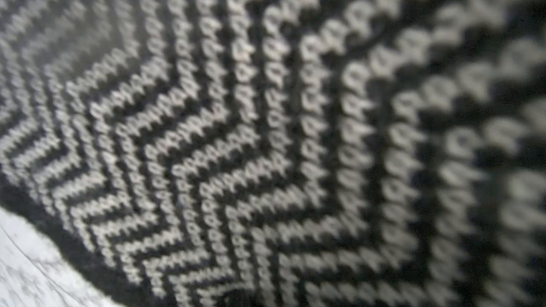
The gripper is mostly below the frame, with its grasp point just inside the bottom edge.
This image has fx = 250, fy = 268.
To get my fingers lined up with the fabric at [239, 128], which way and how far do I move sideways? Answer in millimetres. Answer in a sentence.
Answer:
To be in line with the fabric at [239, 128], the fingertips should slide 2 mm to the left.
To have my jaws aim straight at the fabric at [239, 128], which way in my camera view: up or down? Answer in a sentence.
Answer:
To point straight at the fabric at [239, 128], the robot's hand shifts in its camera picture up.
